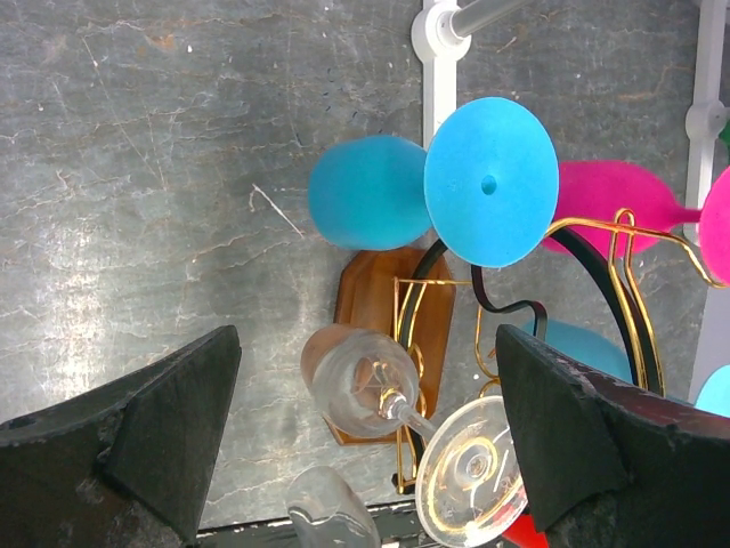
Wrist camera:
how far away is the spot at pixel 411,118 from the camera in this shot
Roughly is fine.
466 mm

Say whether the spot at pixel 463,328 is located less than 300 mm from the camera that shot this. (yes/no)
no

Depth of the spot at pixel 62,192 from the viewer? Roughly is fine.
346 mm

How far is the spot at pixel 15,343 beyond the spot at pixel 659,526 as seen from the camera? Roughly is fine.
277 mm

The spot at pixel 411,118 is how far from the spot at pixel 62,192? Roughly is fine.
324 mm

Estimate the distance from the camera to the spot at pixel 92,378. Roughly is fine.
369 mm

